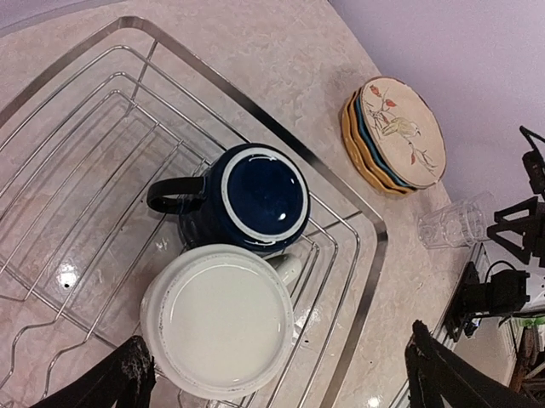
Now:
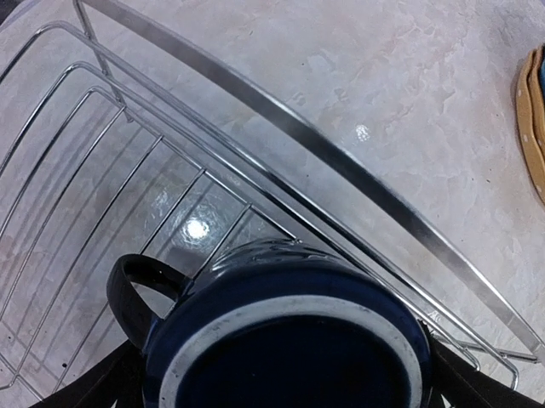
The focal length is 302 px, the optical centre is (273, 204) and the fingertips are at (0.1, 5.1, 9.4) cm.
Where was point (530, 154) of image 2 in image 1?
[350, 148]
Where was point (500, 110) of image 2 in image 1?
[330, 126]
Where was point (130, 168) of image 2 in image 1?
[128, 143]
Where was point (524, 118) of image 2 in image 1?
[346, 128]
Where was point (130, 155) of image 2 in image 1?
[127, 135]
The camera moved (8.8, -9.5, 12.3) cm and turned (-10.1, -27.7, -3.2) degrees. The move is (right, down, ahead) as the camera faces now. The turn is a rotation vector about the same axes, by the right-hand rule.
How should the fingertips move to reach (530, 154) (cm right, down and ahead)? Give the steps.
Same point in image 1: (350, 148)
Lens distortion: too large to triangulate
Depth by eye ≈ 18.6 cm
Right of the camera ≈ 21.6 cm
Down from the camera ≈ -4.3 cm
From the fingertips = (right, down, depth) − fingertips = (21.6, -4.3, 18.6) − (0.1, 5.1, 9.4) = (21.5, -9.4, 9.2) cm
If I closed now, would that point be between the fingertips? no
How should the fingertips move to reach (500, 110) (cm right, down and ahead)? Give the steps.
Same point in image 1: (330, 126)
Lens distortion: too large to triangulate
Depth by eye ≈ 19.8 cm
Right of the camera ≈ 19.4 cm
Down from the camera ≈ -8.1 cm
From the fingertips = (right, down, depth) − fingertips = (19.4, -8.1, 19.8) − (0.1, 5.1, 9.4) = (19.3, -13.2, 10.4) cm
If I closed now, would that point be between the fingertips? no
